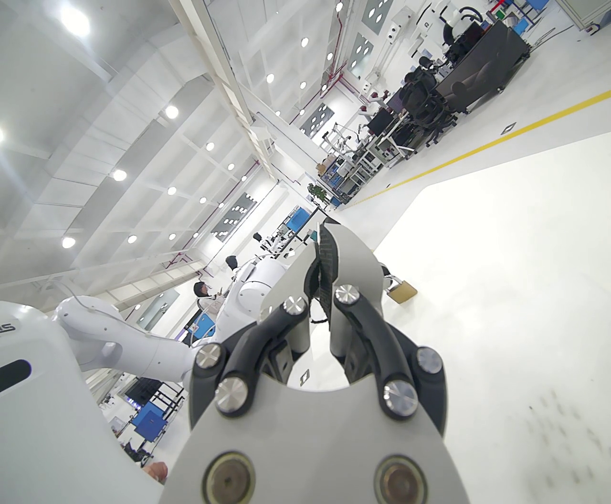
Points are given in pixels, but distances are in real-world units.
The spot at (82, 192) and the spot at (348, 109) are 6.33 meters apart.
Of the spot at (492, 94) and the spot at (191, 232), the one farther from the camera is the spot at (191, 232).
In this image, the depth of the spot at (490, 87) is roughly 2.80 meters.
In this image, the depth of the spot at (348, 109) is roughly 6.39 meters.
The distance from the camera to the spot at (414, 76) comes out to 3.57 meters.
Checking the spot at (82, 192) against the spot at (248, 284), the farther from the camera turns out to be the spot at (82, 192).
Measured point to point, the spot at (492, 94) and the spot at (414, 76) are 1.21 meters apart.
